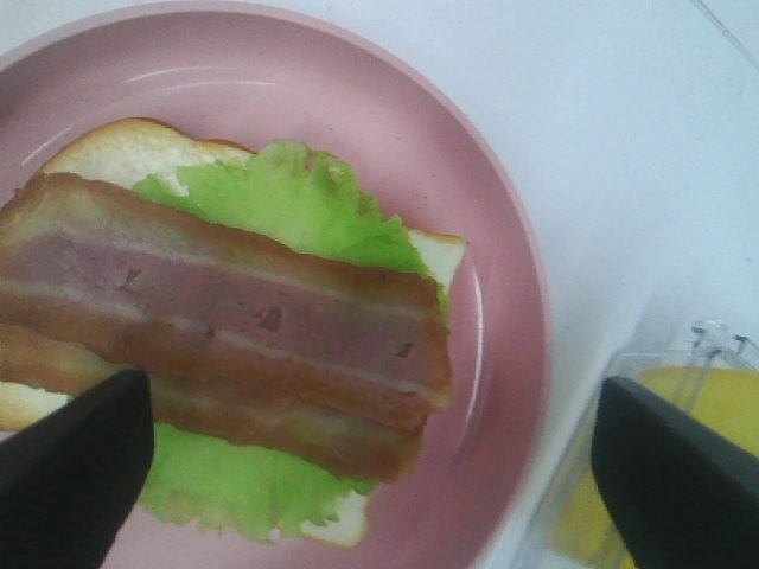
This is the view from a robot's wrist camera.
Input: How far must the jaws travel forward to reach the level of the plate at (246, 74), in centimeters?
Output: 10.5
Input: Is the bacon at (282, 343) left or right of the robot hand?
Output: left
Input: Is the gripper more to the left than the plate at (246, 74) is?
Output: Nope.
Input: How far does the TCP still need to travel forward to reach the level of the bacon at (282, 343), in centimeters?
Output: 5.6
